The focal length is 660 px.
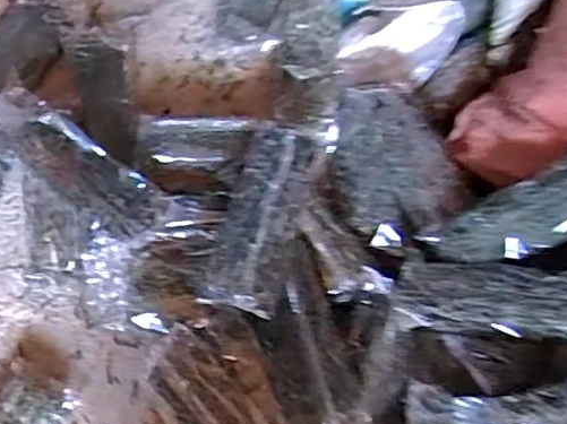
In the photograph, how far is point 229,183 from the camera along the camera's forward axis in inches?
33.68

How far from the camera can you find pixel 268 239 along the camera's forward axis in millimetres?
740

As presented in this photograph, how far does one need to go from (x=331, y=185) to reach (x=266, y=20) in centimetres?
25.3

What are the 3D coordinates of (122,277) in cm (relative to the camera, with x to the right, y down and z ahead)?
(-19.3, 7.9, 78.2)

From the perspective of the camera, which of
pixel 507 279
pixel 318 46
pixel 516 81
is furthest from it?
pixel 318 46

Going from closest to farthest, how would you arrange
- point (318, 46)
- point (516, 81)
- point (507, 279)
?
point (507, 279)
point (516, 81)
point (318, 46)

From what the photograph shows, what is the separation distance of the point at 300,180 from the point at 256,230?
8.6 cm

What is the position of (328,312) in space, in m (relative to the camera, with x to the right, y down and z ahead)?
(0.054, 0.120, 0.786)

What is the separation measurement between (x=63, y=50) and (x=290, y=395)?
56.1 centimetres

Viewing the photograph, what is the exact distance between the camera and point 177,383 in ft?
2.37

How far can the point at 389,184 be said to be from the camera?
2.714 ft

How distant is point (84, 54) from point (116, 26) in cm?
7.5

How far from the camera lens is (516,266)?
28.52 inches

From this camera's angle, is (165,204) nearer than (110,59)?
Yes

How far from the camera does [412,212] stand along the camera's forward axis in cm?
82.4

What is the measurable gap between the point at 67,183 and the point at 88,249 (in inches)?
3.45

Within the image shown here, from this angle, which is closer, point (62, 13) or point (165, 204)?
point (165, 204)

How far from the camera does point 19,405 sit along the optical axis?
75.1 centimetres

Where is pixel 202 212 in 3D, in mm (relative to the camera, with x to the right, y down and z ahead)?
(-104, 0, 832)

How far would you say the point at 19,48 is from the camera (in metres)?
0.91

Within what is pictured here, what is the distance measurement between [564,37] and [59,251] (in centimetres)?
65.1

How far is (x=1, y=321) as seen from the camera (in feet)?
2.68
